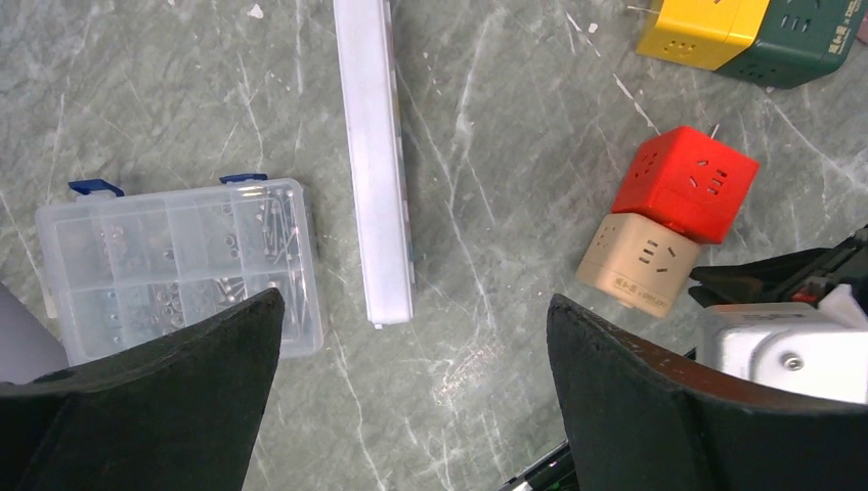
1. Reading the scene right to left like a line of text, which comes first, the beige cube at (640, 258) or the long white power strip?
the beige cube
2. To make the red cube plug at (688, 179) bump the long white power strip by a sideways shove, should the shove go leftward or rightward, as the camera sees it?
leftward
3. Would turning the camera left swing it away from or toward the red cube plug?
away from
